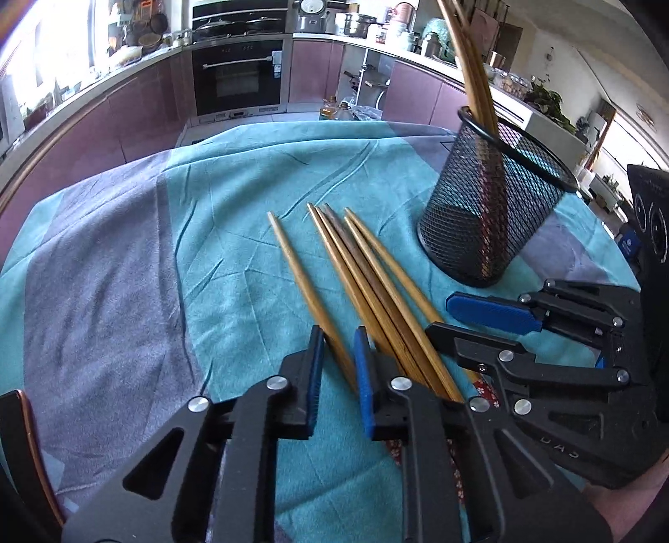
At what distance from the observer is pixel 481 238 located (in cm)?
14.3

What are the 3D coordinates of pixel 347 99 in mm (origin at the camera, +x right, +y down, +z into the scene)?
(87, -1336, 1691)

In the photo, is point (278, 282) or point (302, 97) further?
point (302, 97)

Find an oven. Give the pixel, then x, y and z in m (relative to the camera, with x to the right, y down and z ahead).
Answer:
[238,79], at (-0.841, -1.634, 1.636)

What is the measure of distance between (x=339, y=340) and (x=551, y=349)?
0.542 ft

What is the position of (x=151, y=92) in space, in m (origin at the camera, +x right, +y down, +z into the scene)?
(-1.019, -0.982, 0.871)

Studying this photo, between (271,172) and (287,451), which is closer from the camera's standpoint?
(287,451)

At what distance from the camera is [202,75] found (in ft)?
4.79

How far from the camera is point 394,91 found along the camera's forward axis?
109.9 cm

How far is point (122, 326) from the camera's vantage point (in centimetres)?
11.2

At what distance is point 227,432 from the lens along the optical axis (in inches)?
2.50

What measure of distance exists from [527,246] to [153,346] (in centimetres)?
31.3

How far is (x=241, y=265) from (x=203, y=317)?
40mm

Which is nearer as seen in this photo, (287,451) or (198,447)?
(198,447)

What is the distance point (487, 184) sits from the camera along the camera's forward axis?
0.12 meters

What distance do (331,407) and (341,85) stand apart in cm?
224.8

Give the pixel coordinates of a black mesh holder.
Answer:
(494,217)

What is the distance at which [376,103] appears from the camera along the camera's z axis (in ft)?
4.73

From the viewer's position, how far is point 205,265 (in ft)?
0.48
